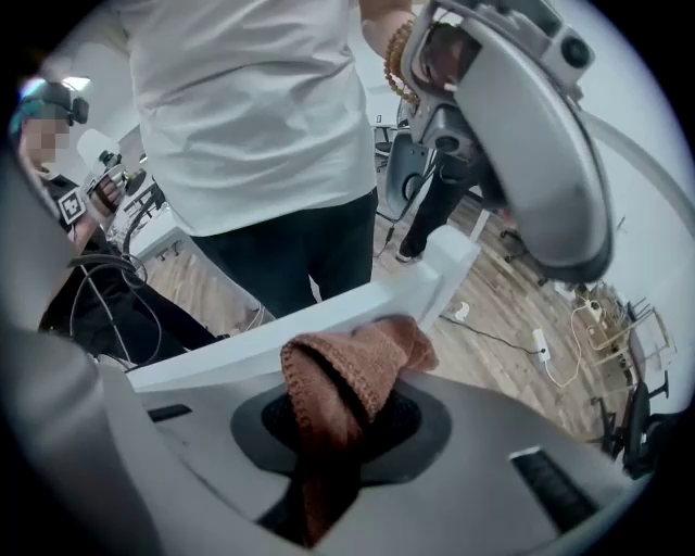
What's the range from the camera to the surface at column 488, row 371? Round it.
It's 25 in away.
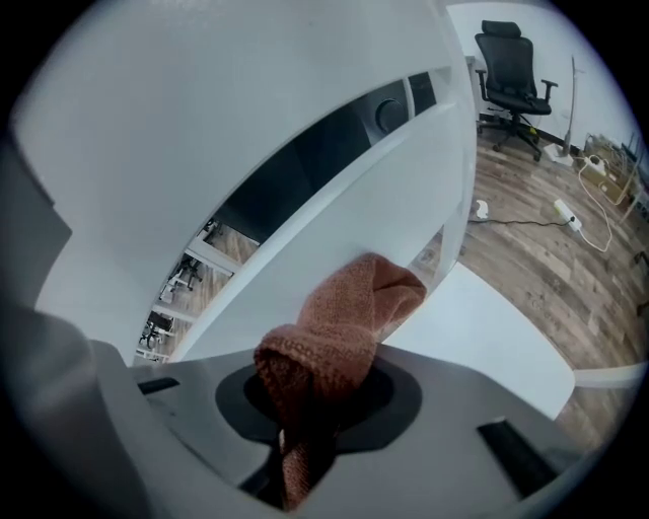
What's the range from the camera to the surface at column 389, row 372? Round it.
It's 2 in away.
